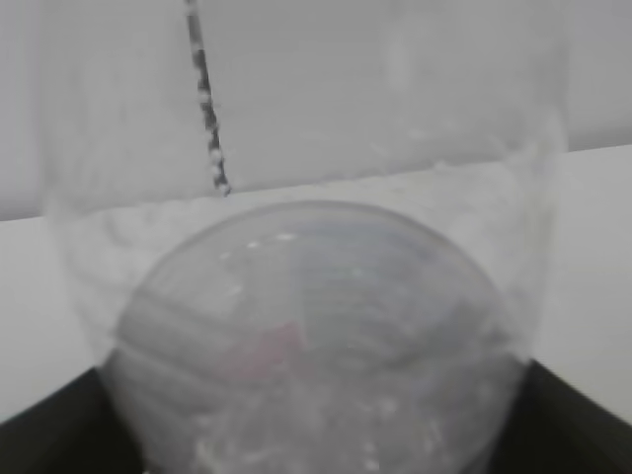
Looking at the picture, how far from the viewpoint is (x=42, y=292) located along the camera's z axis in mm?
268

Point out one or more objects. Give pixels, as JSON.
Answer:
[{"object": "bottle", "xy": [316, 296]}]

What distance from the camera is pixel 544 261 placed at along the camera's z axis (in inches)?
10.92

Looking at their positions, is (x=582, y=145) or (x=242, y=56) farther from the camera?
(x=582, y=145)

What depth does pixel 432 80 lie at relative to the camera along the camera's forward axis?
0.343 meters

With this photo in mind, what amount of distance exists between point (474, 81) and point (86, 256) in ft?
0.937

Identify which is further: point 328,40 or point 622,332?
point 328,40

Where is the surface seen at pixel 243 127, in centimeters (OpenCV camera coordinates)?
(-5.0, -6.4, 33.1)

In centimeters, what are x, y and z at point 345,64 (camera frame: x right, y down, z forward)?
(1.9, -10.4, 32.3)

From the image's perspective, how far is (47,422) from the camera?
0.072 m

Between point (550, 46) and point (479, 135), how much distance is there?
0.076 meters

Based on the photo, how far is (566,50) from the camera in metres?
0.355

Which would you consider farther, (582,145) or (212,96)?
(582,145)

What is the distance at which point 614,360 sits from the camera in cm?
21.7

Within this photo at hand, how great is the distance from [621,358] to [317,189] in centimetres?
21.1

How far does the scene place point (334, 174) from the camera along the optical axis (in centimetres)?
36.3

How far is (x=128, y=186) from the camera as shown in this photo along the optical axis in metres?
0.338

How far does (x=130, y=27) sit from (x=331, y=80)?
127 millimetres
